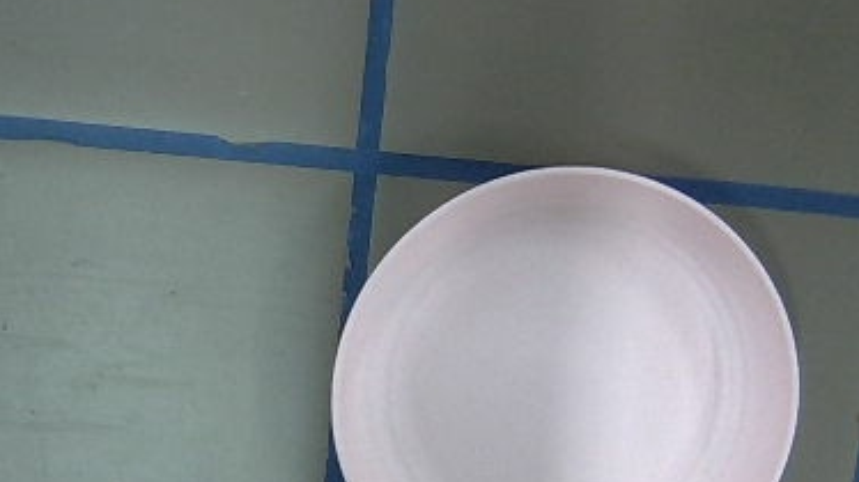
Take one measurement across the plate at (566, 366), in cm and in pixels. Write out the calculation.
True size ≈ 19.7 cm
Edge pixels: (334, 395), (798, 395)
Size in pixels = 798 − 334 = 464 px
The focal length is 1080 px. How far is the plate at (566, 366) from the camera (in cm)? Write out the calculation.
Depth = focal length × true size ÷ size in pixels = 1080 × 19.7 ÷ 464 = 45.9 cm
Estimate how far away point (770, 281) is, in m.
0.44
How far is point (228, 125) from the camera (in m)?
0.45
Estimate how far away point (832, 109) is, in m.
0.46
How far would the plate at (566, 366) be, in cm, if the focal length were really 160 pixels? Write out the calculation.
Depth = focal length × true size ÷ size in pixels = 160 × 19.7 ÷ 464 = 6.8 cm
